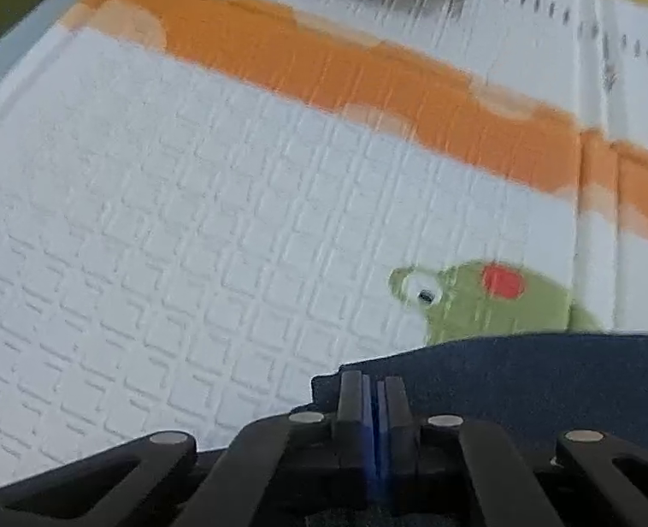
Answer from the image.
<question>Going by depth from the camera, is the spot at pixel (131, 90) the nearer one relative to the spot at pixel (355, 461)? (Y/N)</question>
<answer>N.</answer>
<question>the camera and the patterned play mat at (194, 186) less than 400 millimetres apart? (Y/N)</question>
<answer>Y.</answer>
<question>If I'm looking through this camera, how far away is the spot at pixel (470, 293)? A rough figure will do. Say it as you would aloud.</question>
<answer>Two hundred fifty-five millimetres.</answer>
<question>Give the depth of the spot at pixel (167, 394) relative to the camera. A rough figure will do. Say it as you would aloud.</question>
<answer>Two hundred twelve millimetres.</answer>
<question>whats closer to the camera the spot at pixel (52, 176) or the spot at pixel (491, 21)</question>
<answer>The spot at pixel (52, 176).</answer>
